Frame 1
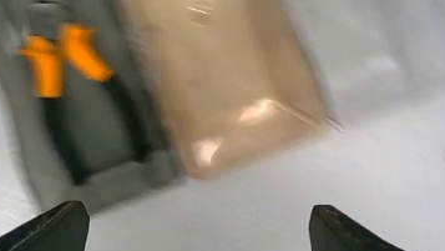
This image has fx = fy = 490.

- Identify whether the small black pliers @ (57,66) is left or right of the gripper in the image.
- left
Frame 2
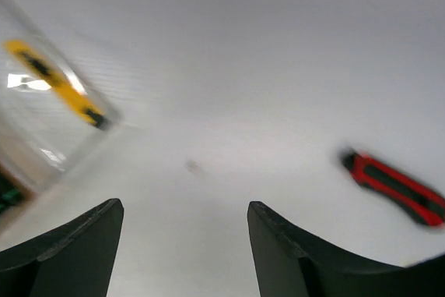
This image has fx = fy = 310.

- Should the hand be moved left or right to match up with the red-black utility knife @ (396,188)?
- right
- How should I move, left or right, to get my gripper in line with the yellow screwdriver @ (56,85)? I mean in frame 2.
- left
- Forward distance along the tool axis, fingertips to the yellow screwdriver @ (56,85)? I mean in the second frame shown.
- 5.6 in
